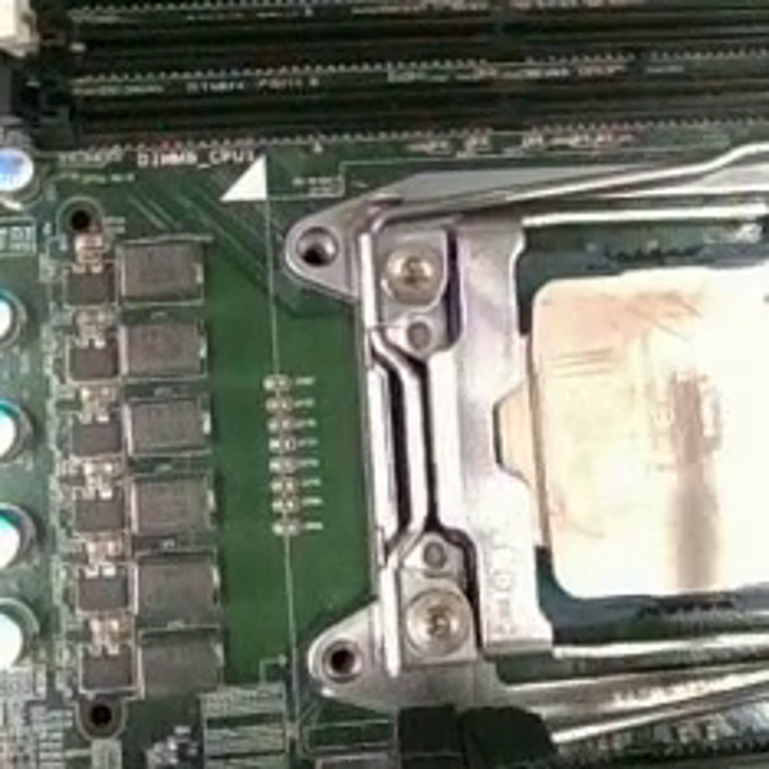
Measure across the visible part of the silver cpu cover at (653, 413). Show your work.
Actual size ≈ 7.5 cm
Edges: (633, 173), (678, 713)
Apparent size = √((678 - 633)² + (713 - 173)²) = 542 px
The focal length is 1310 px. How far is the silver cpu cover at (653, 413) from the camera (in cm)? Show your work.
Depth = focal length · actual size / apparent size = 1310 · 7.5 / 542 = 18.1 cm
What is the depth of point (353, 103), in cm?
18.5
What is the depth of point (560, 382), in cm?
17.6
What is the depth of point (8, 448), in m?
0.167
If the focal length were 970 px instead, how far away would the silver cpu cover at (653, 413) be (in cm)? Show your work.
Depth = focal length · actual size / apparent size = 970 · 7.5 / 542 = 13.4 cm
